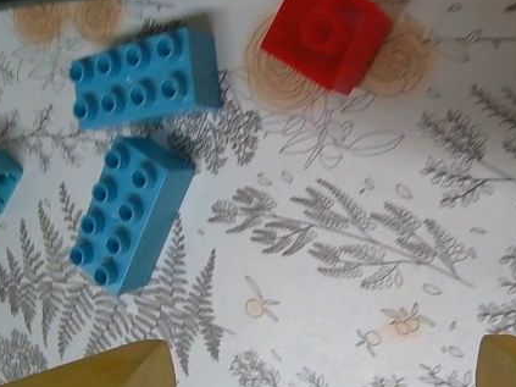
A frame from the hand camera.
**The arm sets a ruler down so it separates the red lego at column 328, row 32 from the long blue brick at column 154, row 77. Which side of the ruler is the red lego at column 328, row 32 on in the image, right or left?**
right

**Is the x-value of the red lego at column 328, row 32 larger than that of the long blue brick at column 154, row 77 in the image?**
yes

